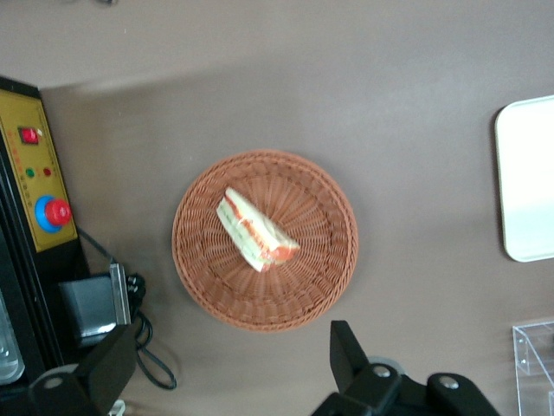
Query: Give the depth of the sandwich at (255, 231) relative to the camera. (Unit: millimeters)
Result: 472
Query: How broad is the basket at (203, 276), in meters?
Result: 0.292
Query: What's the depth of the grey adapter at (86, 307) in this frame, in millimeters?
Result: 540
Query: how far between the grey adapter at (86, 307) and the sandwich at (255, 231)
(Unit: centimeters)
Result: 31.3
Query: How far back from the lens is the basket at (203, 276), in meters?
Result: 0.563
